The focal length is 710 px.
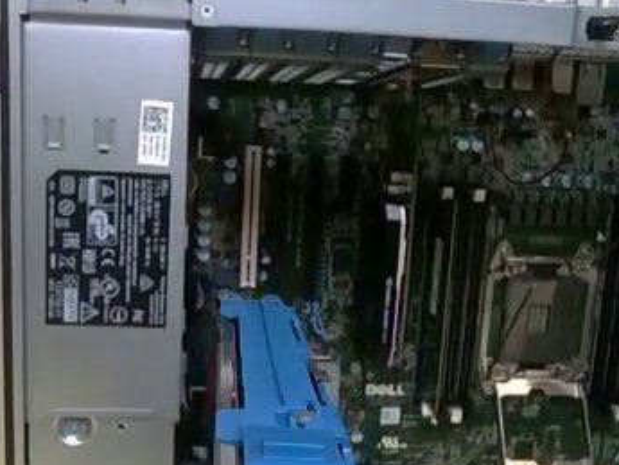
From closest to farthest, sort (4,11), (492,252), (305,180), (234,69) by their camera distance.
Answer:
(4,11) → (234,69) → (305,180) → (492,252)

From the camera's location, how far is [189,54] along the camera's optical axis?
0.281 metres

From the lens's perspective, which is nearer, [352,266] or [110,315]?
[110,315]

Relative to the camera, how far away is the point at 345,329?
0.458 metres

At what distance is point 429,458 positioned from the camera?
48.1 cm

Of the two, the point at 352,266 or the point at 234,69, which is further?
the point at 352,266

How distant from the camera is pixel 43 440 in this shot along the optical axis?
0.936 feet

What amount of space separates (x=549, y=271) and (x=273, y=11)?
284mm

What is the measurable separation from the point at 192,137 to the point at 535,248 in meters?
0.232

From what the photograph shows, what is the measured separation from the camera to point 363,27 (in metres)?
0.290

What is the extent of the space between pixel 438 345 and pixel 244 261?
140 millimetres

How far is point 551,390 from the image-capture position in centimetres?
48.2

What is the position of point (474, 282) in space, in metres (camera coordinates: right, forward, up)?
(0.104, 0.467, -0.033)

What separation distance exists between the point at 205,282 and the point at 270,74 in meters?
0.129

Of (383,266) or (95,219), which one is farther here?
(383,266)

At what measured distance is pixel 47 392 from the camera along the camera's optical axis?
0.927ft

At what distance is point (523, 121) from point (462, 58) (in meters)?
0.141

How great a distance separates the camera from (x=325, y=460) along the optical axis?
11.9 centimetres

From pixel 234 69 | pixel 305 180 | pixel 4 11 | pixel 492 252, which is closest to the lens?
pixel 4 11

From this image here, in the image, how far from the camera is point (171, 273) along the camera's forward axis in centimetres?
28.8

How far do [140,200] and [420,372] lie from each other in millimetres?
252

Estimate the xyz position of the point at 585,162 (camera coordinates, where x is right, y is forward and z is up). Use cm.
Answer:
(17.4, 47.8, 4.4)

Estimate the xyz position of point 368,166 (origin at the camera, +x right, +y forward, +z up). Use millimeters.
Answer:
(35, 449, 40)
